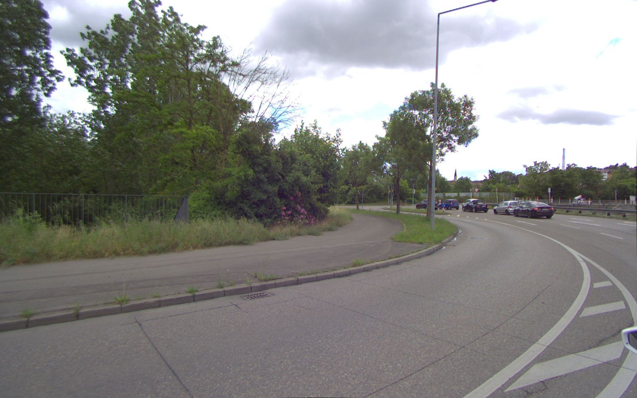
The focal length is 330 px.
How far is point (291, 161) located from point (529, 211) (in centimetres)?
2673

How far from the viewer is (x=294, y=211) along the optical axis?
1526 centimetres

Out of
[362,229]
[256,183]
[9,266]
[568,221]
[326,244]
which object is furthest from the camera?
[568,221]

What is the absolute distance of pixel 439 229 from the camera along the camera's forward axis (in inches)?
618

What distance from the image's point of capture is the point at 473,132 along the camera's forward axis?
75.1 feet

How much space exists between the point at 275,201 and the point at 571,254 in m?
10.6

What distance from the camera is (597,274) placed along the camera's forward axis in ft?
23.4

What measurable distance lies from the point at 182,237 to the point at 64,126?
116ft

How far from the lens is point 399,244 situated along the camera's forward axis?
35.8 ft

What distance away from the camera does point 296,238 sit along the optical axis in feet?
37.3

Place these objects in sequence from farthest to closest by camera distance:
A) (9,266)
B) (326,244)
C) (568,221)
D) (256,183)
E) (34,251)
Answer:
(568,221), (256,183), (326,244), (34,251), (9,266)

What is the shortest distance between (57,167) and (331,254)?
3585 centimetres

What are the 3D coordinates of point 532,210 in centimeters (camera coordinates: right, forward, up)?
(1962, 3030, -78)

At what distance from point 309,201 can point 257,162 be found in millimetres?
4317

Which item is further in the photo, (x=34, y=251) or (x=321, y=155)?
(x=321, y=155)

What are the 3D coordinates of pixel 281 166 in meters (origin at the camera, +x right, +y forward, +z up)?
(-1.80, 14.76, 1.52)

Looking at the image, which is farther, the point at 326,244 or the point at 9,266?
the point at 326,244

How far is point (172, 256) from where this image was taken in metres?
7.57

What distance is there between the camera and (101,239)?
790 centimetres

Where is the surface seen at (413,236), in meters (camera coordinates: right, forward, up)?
(3.63, 12.76, -1.32)

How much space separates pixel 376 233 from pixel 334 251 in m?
5.19

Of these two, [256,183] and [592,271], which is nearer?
[592,271]

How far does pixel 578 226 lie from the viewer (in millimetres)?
19982
